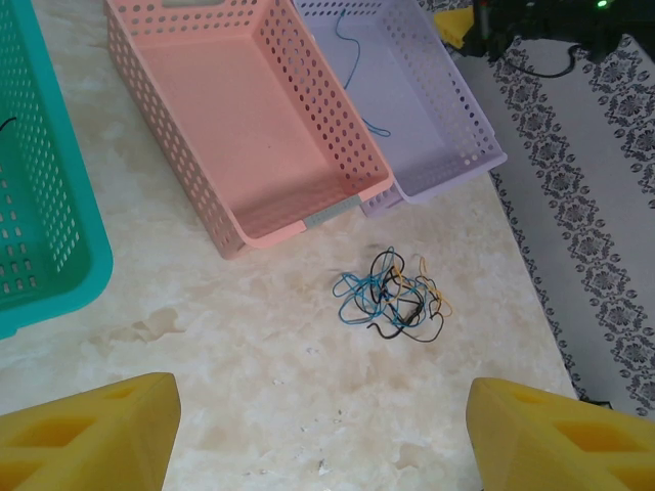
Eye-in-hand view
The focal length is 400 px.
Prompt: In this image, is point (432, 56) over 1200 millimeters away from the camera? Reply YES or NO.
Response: NO

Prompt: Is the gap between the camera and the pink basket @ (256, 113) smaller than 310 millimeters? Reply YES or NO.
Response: NO

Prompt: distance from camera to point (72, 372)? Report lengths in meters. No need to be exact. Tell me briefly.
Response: The z-distance from the camera to point (72, 372) is 0.33 meters.

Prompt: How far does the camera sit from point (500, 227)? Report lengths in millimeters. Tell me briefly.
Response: In this image, the depth of point (500, 227) is roughly 682 millimeters.

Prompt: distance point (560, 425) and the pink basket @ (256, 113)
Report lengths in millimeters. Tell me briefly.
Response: The straight-line distance between point (560, 425) and the pink basket @ (256, 113) is 491 millimeters.

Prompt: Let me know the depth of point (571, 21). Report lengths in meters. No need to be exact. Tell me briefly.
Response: Along the camera's viewing axis, point (571, 21) is 0.37 meters out.

